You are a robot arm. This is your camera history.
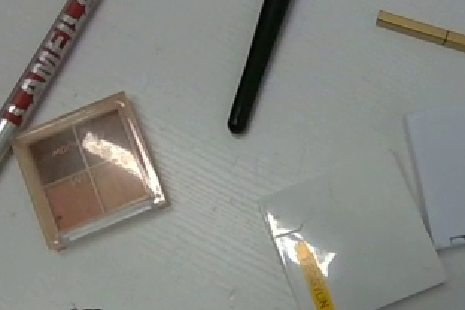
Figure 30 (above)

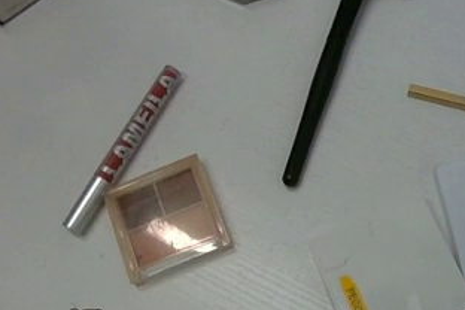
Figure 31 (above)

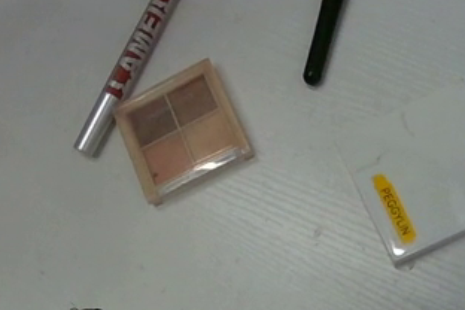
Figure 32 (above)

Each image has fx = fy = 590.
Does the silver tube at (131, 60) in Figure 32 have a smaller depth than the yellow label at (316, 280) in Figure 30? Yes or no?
no

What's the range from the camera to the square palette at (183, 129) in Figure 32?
around 34.6 centimeters

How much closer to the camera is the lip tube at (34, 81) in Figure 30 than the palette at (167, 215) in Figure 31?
5.7 centimeters

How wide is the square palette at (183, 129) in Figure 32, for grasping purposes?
around 6.9 centimeters

